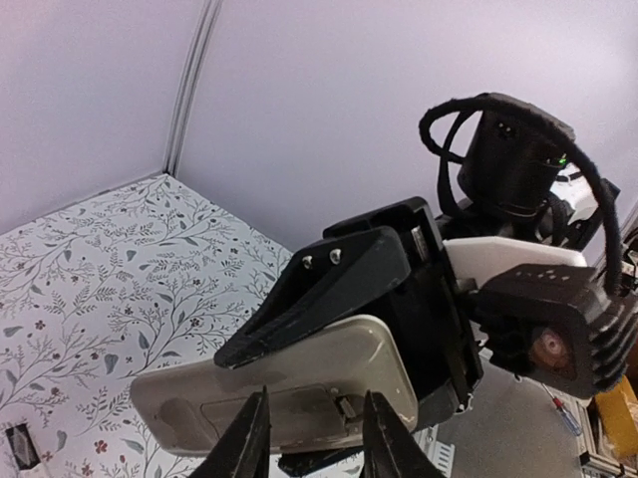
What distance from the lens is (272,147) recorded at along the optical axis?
2.429 ft

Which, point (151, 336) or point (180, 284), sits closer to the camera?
point (151, 336)

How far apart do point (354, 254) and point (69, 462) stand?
398 millimetres

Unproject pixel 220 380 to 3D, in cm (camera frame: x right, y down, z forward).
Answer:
(-3.6, 5.5, 11.6)

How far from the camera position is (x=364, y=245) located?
125mm

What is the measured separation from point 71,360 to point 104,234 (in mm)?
279

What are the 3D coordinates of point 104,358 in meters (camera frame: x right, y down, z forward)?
(-0.285, 0.168, 0.376)

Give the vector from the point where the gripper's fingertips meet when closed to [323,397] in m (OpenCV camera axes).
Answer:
(0.002, 0.003, 0.011)

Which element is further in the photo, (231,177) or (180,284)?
(231,177)

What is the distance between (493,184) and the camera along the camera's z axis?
16.4cm

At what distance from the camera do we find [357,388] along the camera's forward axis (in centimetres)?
10.2

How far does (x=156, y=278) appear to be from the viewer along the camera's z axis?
53.2 centimetres

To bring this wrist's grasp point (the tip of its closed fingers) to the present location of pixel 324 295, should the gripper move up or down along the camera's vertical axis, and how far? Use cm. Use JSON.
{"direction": "up", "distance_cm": 3.1}

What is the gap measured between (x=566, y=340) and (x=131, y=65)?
76.3 centimetres

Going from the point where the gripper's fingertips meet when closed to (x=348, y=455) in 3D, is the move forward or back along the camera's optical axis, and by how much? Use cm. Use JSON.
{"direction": "forward", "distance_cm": 2.1}

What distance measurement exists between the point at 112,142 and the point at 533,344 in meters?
0.785

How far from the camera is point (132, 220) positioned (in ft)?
2.044

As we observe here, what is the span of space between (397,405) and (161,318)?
0.459 meters

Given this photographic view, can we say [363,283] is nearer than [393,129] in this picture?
Yes

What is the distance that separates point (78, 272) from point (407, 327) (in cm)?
54.6

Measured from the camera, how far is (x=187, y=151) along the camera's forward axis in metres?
0.836

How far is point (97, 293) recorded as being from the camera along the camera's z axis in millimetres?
454

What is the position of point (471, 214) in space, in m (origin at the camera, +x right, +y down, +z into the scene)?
(0.092, -0.012, 0.187)

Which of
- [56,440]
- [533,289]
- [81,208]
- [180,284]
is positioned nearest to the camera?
[533,289]

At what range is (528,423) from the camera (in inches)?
21.13

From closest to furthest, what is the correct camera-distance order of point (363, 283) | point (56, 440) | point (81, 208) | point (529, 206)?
point (363, 283) → point (529, 206) → point (56, 440) → point (81, 208)

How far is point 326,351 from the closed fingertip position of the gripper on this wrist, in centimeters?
1.9
